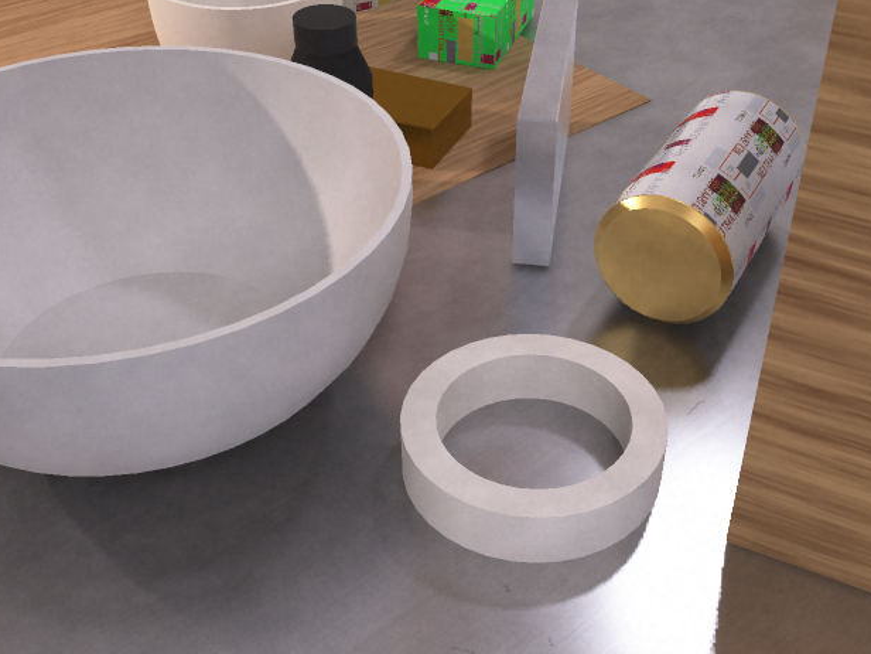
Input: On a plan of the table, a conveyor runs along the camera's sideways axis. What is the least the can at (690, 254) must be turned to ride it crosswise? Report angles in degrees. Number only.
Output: 30
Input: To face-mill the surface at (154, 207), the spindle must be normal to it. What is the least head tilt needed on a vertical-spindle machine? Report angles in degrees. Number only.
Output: 48
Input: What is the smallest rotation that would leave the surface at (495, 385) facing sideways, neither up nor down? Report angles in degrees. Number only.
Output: 0
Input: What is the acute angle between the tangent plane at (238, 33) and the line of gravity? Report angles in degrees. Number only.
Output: 2
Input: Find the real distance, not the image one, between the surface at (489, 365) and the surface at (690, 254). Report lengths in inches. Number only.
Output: 4
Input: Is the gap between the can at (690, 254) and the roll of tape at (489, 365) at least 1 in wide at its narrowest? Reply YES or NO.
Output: YES
